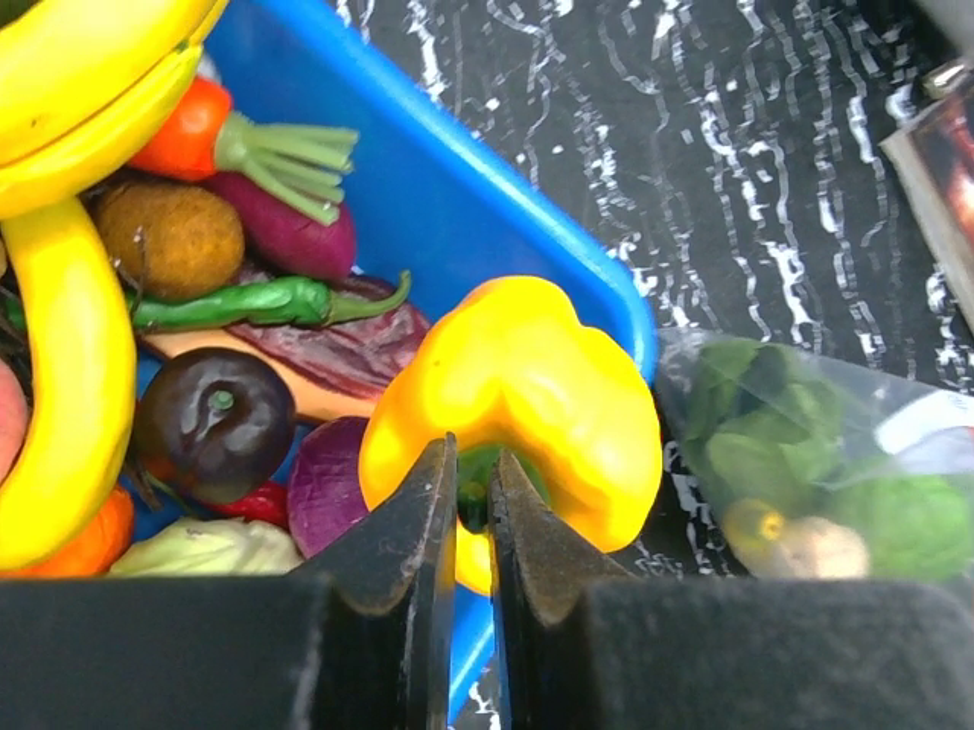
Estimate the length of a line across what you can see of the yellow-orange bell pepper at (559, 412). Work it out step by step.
Physical size ≈ 6.3 cm
Endpoints: (393, 381), (659, 431)
Apparent size = √((659 - 393)² + (431 - 381)²) = 271 px
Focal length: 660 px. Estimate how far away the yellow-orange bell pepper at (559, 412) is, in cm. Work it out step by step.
Depth = focal length × physical size / apparent size = 660 × 6.3 / 271 = 15.3 cm
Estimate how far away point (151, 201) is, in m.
0.249
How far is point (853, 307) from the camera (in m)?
0.491
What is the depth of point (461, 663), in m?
0.236
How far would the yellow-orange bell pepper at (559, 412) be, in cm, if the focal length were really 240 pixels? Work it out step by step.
Depth = focal length × physical size / apparent size = 240 × 6.3 / 271 = 5.6 cm
